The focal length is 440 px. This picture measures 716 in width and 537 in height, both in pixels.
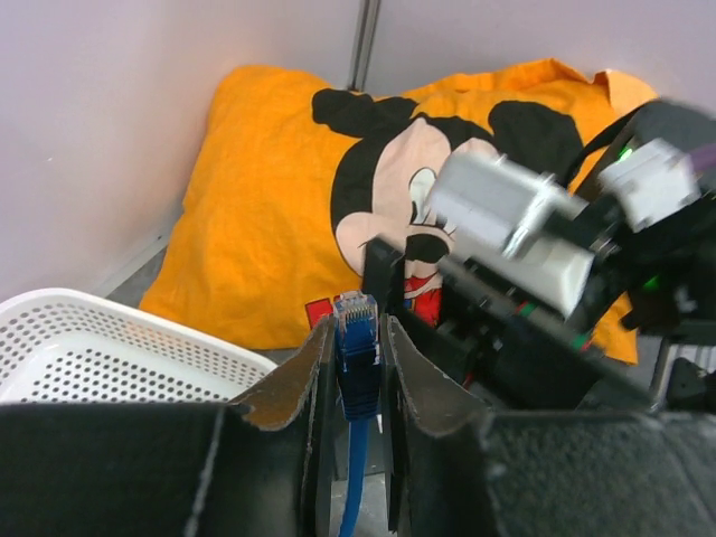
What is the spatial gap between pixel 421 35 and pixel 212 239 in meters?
0.533

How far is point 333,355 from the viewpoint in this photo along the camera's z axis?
0.364 ft

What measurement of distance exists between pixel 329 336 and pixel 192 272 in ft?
1.602

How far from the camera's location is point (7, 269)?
458 millimetres

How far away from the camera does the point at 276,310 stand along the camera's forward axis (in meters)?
0.546

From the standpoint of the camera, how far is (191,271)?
1.845ft

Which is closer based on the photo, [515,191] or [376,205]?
[515,191]

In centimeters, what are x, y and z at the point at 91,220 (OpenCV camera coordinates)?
(-32.8, -5.9, 52.0)

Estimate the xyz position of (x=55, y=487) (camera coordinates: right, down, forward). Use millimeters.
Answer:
(-21, 15, 30)

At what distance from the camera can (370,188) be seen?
1.778 feet

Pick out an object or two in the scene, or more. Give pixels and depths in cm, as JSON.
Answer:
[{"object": "blue plug", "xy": [357, 322], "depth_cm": 12.7}]

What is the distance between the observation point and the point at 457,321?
8.91 inches

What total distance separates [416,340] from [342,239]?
305 millimetres

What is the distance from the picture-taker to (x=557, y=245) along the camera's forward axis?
15.5 cm

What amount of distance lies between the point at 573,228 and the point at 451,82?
2.050ft

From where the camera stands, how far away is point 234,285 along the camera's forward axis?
1.771 ft

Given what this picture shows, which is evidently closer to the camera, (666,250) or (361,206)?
(666,250)

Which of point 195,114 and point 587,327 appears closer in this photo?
point 587,327
